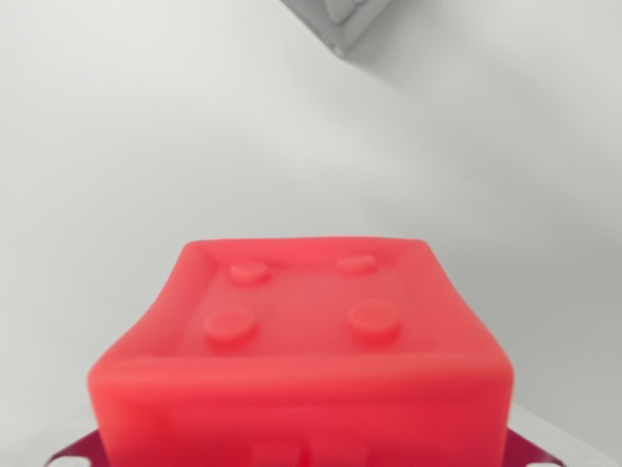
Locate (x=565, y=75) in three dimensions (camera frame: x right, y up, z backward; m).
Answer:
(0.115, 0.074, -0.231)

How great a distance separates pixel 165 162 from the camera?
243 mm

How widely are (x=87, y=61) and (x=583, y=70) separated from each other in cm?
23.0

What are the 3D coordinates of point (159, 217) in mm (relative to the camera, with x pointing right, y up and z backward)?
(-81, 9, -251)

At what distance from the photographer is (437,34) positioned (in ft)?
0.74

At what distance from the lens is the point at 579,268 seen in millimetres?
258

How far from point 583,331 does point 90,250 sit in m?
0.27

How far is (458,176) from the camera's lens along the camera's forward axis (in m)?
0.24

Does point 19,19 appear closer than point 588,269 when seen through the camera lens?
Yes

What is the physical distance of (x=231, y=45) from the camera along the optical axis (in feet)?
0.75

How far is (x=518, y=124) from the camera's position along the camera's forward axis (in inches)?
9.35

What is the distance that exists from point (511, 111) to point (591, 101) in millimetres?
37

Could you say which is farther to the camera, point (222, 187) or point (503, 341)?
point (503, 341)

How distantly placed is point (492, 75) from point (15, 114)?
0.23m

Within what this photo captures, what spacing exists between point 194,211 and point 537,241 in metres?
0.18

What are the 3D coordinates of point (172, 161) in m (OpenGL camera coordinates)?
(-0.072, 0.037, -0.243)

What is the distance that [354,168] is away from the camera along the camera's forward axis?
0.24 metres

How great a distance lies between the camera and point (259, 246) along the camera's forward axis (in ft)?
0.32

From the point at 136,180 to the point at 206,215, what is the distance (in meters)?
0.04

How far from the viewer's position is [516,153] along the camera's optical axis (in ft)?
0.79

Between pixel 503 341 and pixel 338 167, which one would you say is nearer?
pixel 338 167
